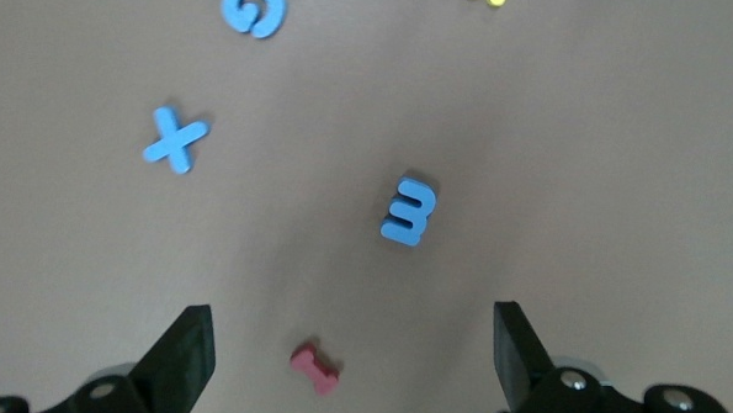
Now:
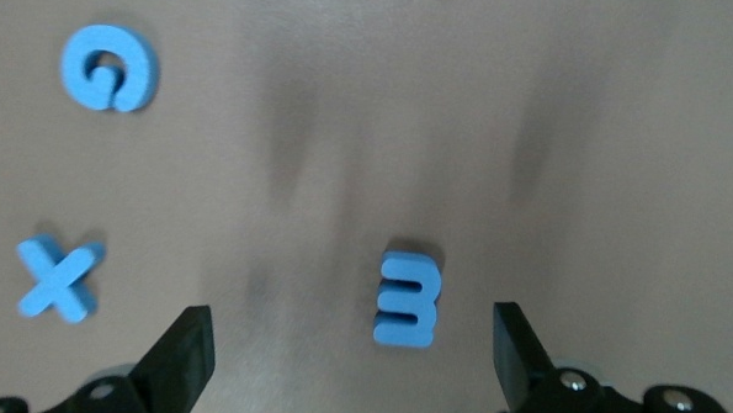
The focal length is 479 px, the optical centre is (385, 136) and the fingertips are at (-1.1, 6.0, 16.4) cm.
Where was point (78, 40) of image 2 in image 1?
out of view
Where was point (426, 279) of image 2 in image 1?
[426, 200]
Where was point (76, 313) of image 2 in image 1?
[182, 167]
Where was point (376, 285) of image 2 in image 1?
[391, 197]
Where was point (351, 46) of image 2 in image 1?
[417, 34]
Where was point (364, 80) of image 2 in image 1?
[419, 59]
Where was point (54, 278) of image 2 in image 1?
[174, 138]
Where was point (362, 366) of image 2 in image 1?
[367, 251]
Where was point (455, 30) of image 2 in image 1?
[488, 42]
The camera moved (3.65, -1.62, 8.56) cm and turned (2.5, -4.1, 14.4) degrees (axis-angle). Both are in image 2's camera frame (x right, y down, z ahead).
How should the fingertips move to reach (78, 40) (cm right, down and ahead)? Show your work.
Same point in image 1: out of view, so can't triangulate
Depth ≈ 16.8 cm
Right of the camera = (x - centre x) × depth / focal length = (78 - 385) × 16.8 / 479 = -10.8 cm
Down from the camera = (y - centre y) × depth / focal length = (40 - 136) × 16.8 / 479 = -3.4 cm
From the fingertips = (right, down, depth) - fingertips = (-10.8, -3.4, 16.8) - (-1.1, 6.0, 16.4) = (-9.7, -9.4, 0.4) cm
Between the fingers? no
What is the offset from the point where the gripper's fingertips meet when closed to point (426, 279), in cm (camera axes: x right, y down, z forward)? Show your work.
Same point in image 1: (426, 200)
Lens distortion: small
Corrected for the turn = (426, 200) rotated by (-2.5, 4.1, -14.4) degrees = (478, 205)
Parallax in y = 205 - 279 = -74 px
Pixels from centre = 205 - 136 = 69 px
Depth = (focal length × move down - pixels from centre × move ahead) / parallax = (479 × (-1.62) - 69 × 8.56) / (-74) = (-775.98 - 590.64) / (-74) = -1366.62 / (-74) = 18.5 cm
Right of the camera = (x - centre x) × depth / focal length = (426 - 385) × 18.5 / 479 = 1.6 cm
Down from the camera = (y - centre y) × depth / focal length = (279 - 136) × 18.5 / 479 = 5.5 cm
From the fingertips = (right, down, depth) - fingertips = (1.6, 5.5, 18.5) - (-1.1, 6.0, 16.4) = (2.7, -0.5, 2.1) cm
Between the fingers? no
